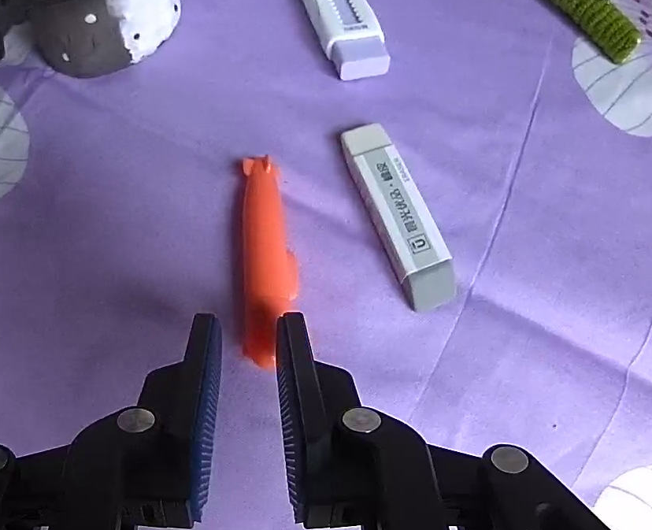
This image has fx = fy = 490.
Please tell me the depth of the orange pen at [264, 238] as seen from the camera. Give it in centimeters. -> 14.9
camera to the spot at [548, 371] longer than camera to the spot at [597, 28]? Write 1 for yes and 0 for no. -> 0
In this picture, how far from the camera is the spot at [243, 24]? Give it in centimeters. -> 19.2
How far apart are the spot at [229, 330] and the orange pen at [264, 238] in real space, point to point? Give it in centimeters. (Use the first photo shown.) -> 3.0
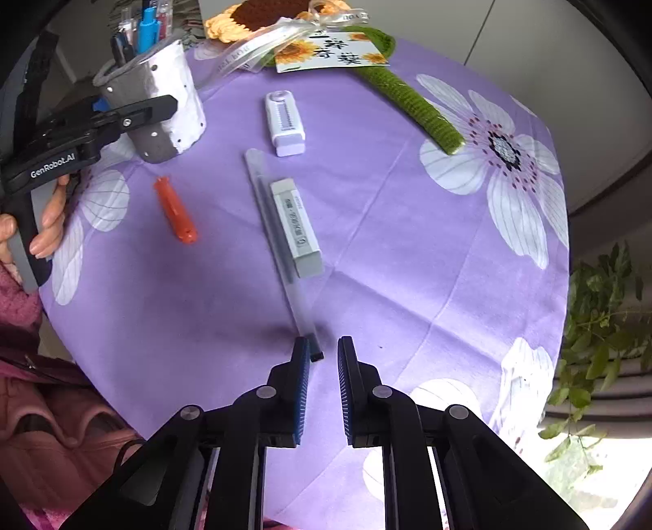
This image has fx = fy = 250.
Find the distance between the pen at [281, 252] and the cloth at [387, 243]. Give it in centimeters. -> 6.7
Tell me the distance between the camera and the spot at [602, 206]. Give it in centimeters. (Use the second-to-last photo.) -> 16.9
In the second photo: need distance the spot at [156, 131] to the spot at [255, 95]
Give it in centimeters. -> 10.7
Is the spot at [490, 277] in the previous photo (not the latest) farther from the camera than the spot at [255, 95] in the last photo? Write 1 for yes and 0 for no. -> 0
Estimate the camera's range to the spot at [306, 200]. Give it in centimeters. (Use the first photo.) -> 16.3
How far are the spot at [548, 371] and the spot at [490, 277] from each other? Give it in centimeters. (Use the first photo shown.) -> 3.8
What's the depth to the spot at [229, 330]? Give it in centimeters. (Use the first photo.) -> 14.7
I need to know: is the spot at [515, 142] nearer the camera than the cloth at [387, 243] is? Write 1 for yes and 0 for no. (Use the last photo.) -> 0
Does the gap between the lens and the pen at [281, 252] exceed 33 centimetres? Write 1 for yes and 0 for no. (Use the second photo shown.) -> 0
